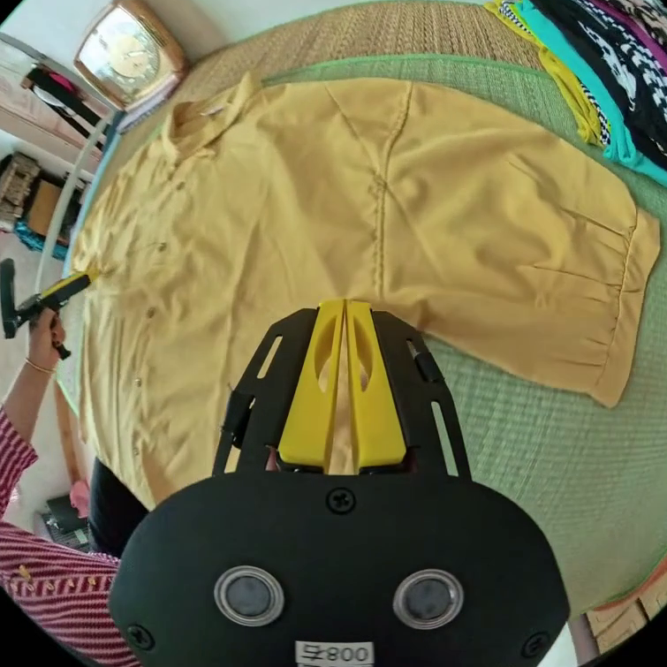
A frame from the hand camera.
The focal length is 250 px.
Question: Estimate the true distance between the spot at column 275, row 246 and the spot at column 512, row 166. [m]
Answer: 0.241 metres

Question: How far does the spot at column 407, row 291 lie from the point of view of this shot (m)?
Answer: 0.188 metres

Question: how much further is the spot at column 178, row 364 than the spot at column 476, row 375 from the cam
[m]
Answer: 0.095 metres

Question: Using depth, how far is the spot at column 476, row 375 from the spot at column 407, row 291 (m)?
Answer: 0.088 metres

